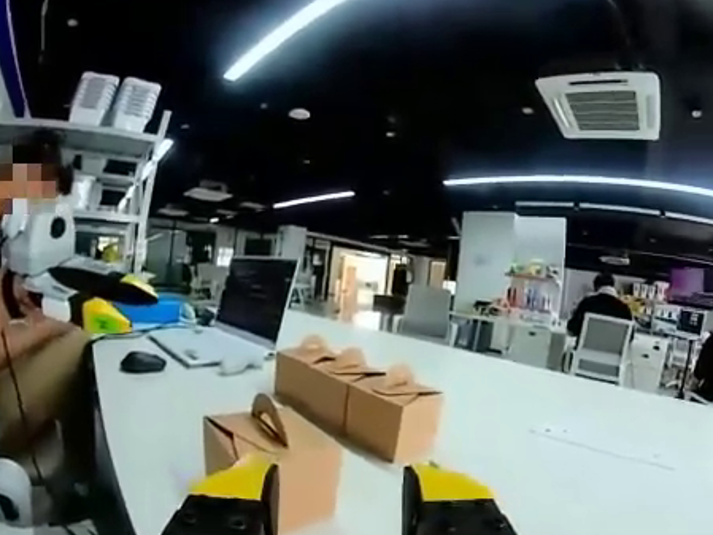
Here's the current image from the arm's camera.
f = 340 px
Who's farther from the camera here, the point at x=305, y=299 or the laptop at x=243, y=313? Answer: The point at x=305, y=299
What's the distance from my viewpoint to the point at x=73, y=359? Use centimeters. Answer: 57.2 centimeters
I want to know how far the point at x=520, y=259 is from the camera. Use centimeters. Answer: 395.6 centimeters
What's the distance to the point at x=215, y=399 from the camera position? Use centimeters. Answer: 49.0 centimeters
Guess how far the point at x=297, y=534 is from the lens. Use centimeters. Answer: 21.9 centimeters
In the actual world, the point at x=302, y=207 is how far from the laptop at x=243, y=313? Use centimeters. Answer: 492.9 centimeters
